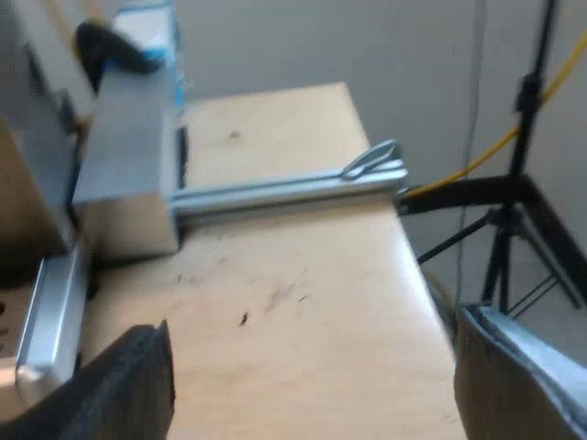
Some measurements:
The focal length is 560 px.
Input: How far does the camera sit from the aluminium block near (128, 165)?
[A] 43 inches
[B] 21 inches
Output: B
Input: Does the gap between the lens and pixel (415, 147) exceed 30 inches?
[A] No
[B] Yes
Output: B
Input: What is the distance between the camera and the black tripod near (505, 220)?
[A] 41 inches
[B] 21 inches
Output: A
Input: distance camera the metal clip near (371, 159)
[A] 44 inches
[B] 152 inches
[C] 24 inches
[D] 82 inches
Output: C
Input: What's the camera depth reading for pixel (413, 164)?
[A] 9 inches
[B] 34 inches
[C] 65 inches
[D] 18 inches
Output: C
